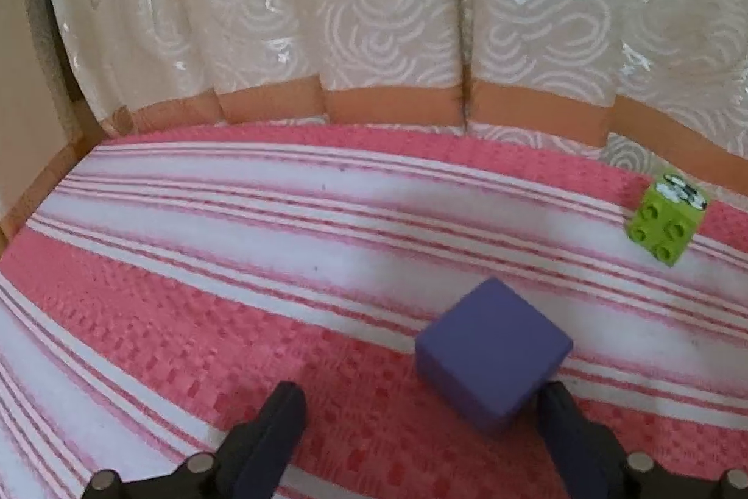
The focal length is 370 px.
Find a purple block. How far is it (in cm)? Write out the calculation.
Position in the image: (493, 350)
Edge pixels: (445, 397), (532, 306)
Size in pixels = sqrt((532 - 445)^2 + (397 - 306)^2) = 126 px
Real size: about 4.2 cm
Distance = focal length * real size / size in pixels = 370 * 4.2 / 126 = 12.3 cm
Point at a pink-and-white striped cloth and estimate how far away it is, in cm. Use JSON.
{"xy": [192, 270], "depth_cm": 15.9}
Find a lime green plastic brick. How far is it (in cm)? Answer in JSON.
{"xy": [669, 215], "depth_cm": 14.7}
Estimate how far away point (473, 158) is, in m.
0.211
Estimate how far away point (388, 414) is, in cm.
12.0
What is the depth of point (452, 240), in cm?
16.9
